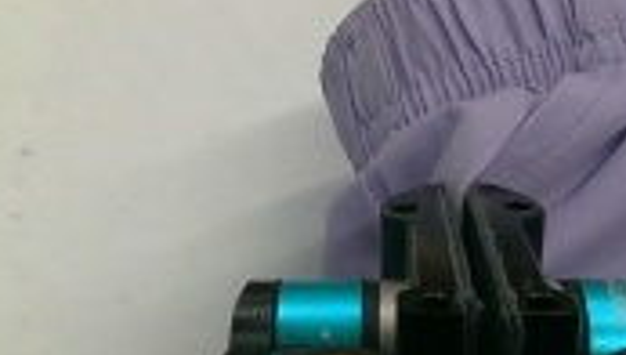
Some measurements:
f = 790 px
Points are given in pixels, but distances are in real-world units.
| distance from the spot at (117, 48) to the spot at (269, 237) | 0.069m |
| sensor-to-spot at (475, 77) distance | 0.165m |
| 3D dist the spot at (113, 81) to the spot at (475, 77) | 0.093m |
